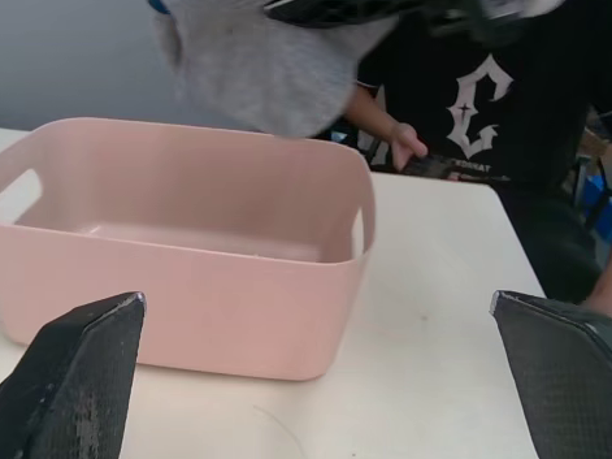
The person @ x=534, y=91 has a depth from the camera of 82.4 centimeters.
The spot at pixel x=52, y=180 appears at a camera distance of 37.0 centimeters.
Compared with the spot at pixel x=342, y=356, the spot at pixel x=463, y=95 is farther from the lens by 50.7 centimeters.
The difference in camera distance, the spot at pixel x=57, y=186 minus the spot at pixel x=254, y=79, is 15.1 centimeters.
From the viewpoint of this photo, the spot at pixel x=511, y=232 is 50.3 centimeters away.
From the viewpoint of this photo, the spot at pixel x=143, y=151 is 38.7 centimeters away.
